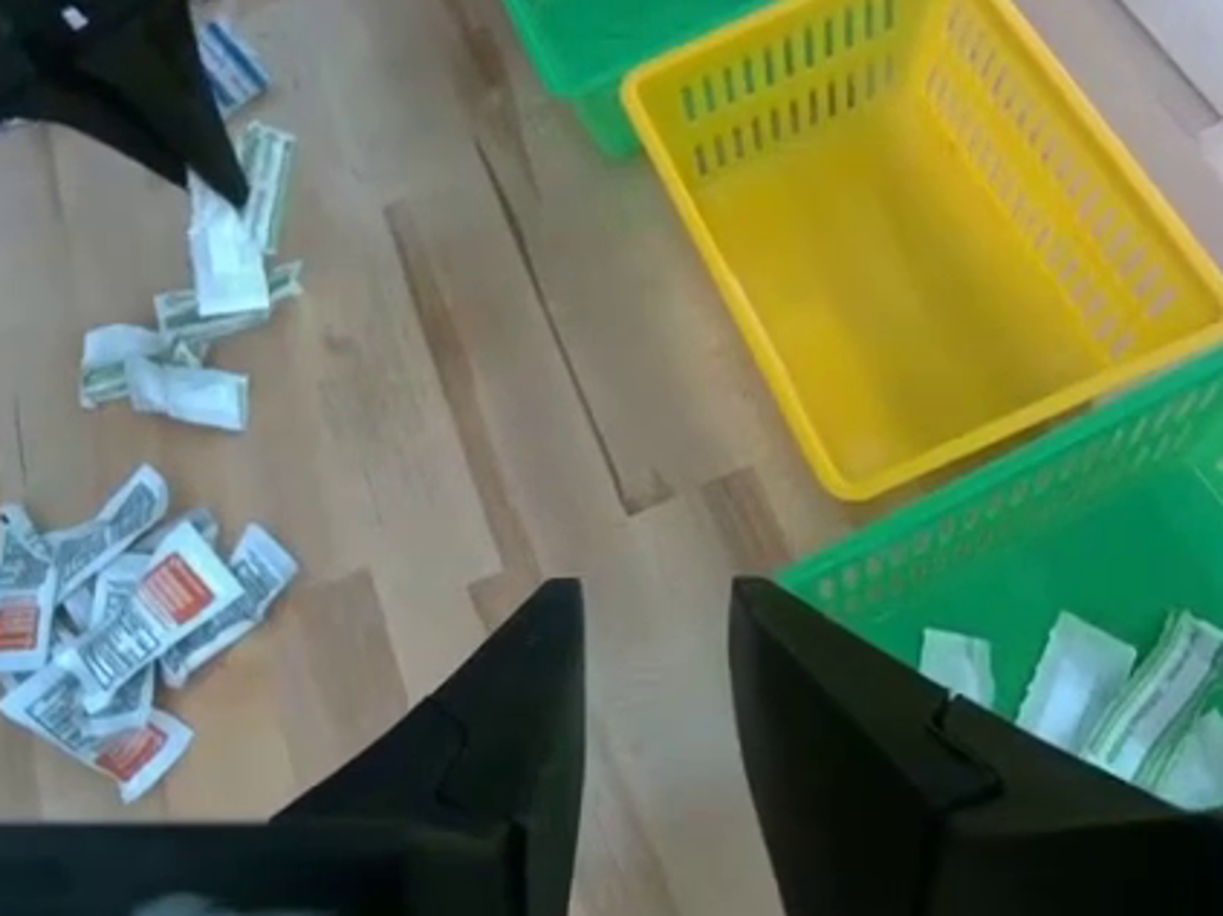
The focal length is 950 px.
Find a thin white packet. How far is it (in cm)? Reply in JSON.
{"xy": [10, 645], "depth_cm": 33.0}
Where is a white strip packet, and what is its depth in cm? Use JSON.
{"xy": [192, 590], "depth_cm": 31.8}
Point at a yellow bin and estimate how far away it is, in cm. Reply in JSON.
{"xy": [970, 275], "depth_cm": 30.6}
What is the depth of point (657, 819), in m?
0.276
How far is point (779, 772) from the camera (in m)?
0.087
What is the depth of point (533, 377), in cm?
33.0
